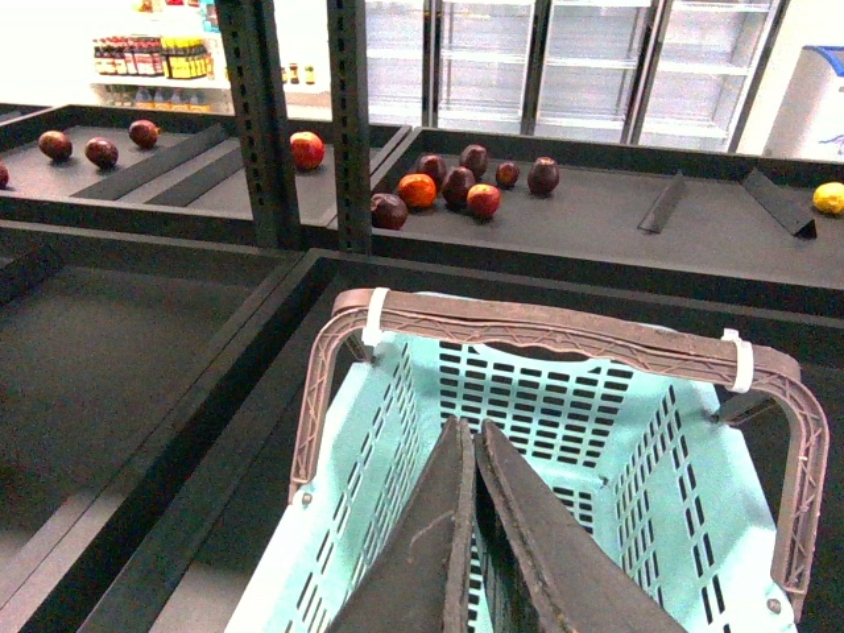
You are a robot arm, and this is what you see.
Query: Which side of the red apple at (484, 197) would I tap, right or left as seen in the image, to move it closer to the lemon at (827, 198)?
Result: Left.
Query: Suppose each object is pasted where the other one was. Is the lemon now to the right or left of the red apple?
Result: Left.
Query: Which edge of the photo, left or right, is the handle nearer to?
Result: Right.
